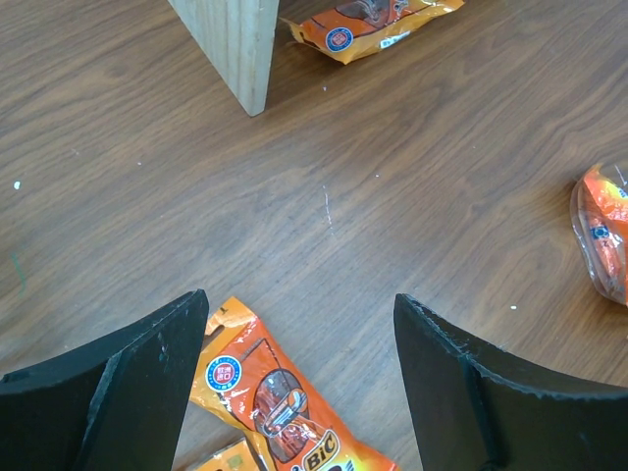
**Question:** fingertips to the orange BIC packet located at (x=247, y=383) under 3 inches? Reply YES or NO.
**Answer:** NO

